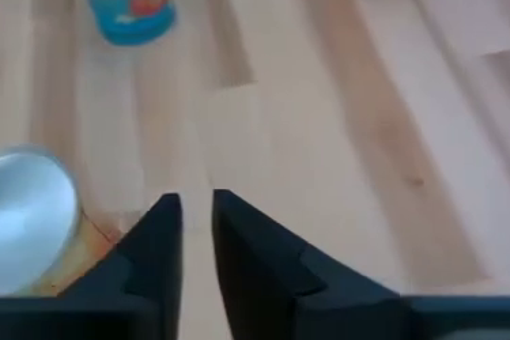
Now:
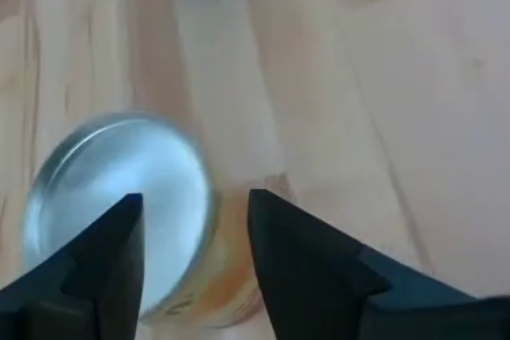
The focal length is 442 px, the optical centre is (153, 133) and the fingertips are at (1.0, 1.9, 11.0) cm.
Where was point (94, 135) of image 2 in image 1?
out of view
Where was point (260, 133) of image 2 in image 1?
[130, 177]
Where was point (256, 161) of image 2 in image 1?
[125, 197]
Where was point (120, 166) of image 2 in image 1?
[15, 187]
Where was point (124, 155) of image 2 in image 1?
[19, 180]
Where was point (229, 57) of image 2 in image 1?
[113, 116]
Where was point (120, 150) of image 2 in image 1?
[16, 175]
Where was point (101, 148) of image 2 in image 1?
[2, 173]
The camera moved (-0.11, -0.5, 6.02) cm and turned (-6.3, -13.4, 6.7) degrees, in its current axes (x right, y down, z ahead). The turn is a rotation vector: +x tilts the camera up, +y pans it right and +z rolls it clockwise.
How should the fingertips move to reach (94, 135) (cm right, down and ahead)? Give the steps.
Same point in image 1: out of view, so can't triangulate
Depth ≈ 14.2 cm
Right of the camera = (x − centre x) × depth / focal length = (94 − 153) × 14.2 / 442 = -1.9 cm
Down from the camera = (y − centre y) × depth / focal length = (135 − 133) × 14.2 / 442 = 0.1 cm
Offset = (right, down, depth) − fingertips = (-1.9, 0.1, 14.2) − (1.0, 1.9, 11.0) = (-2.9, -1.8, 3.2) cm
Between the fingers? no
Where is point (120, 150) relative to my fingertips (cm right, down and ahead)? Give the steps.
Same point in image 1: (16, 175)
Lens distortion: small, but there's too little parallax to triangulate reliably
Depth ≈ 13.7 cm
Right of the camera = (x − centre x) × depth / focal length = (120 − 153) × 13.7 / 442 = -1.0 cm
Down from the camera = (y − centre y) × depth / focal length = (150 − 133) × 13.7 / 442 = 0.5 cm
Offset = (right, down, depth) − fingertips = (-1.0, 0.5, 13.7) − (1.0, 1.9, 11.0) = (-2.0, -1.4, 2.7) cm
Between the fingers? no
